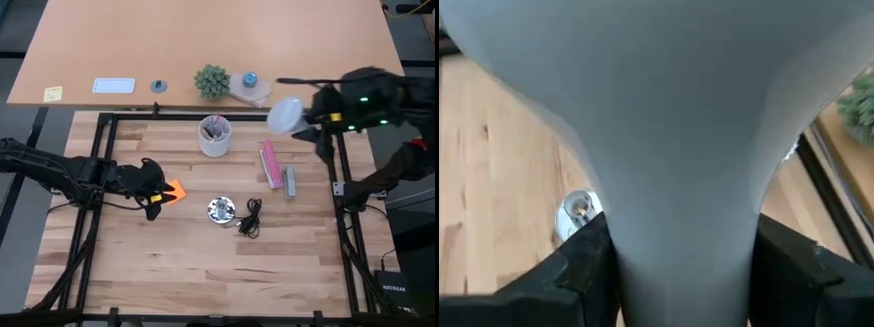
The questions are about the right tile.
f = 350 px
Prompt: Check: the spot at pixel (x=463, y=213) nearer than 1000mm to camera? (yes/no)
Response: yes

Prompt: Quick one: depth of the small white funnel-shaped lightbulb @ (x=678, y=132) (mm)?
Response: 61mm

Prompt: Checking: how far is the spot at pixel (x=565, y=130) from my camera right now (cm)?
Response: 6.8cm

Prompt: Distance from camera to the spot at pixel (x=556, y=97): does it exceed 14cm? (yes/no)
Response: no

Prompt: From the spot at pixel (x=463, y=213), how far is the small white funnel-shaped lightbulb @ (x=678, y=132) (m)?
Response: 0.595m

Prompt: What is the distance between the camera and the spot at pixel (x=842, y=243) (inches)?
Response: 21.3in

